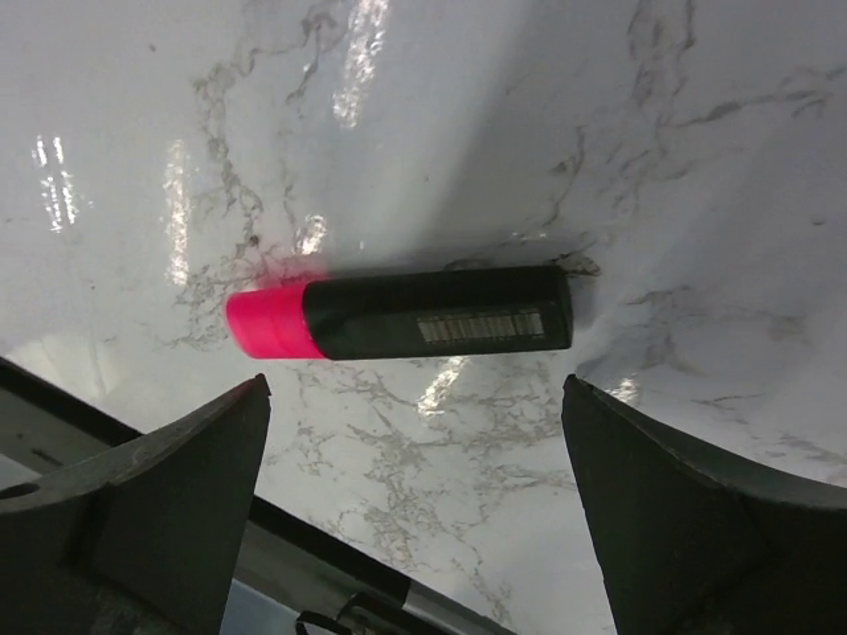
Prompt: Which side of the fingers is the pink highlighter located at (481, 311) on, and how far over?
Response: 1.7 centimeters right.

